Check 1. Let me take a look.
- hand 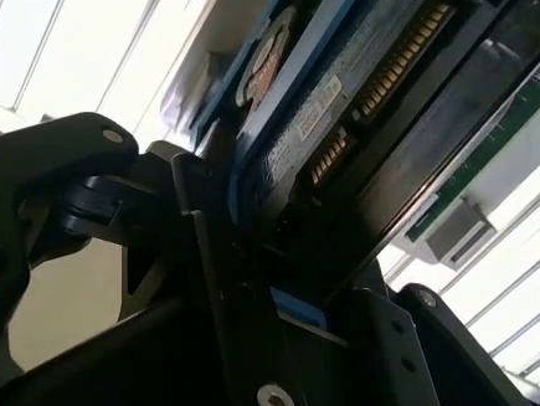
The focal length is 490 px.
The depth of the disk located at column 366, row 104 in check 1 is 104 millimeters.
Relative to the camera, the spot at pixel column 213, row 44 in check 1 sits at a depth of 247 millimeters.
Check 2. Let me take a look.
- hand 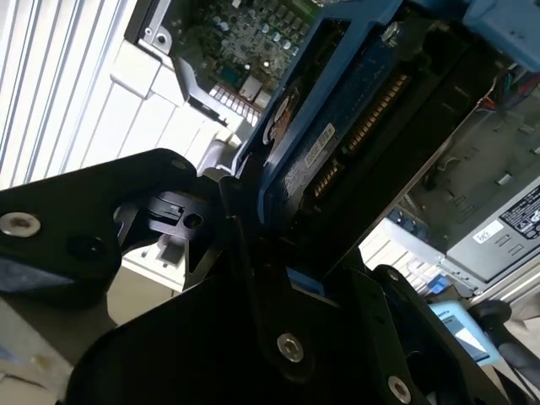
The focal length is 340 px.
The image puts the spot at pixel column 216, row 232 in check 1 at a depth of 96 millimeters.
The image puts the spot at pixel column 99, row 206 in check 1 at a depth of 102 millimeters.
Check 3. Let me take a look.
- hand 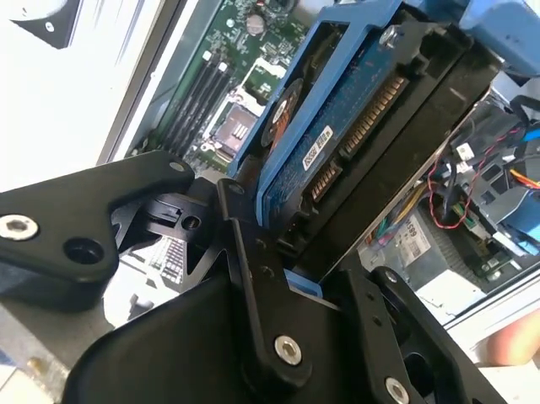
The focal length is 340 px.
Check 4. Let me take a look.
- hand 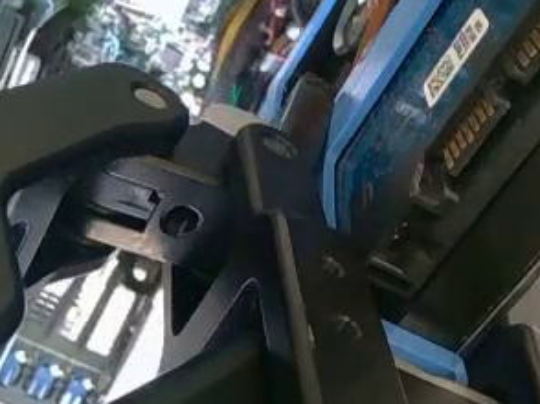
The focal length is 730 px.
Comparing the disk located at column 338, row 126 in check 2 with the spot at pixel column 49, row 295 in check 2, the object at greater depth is the disk located at column 338, row 126 in check 2.
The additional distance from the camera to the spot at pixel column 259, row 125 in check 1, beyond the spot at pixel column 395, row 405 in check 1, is 61 millimeters.
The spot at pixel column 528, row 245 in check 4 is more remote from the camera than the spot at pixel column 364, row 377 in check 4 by 23 millimeters.
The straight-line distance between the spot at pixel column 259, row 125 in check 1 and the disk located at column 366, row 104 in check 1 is 43 millimeters.
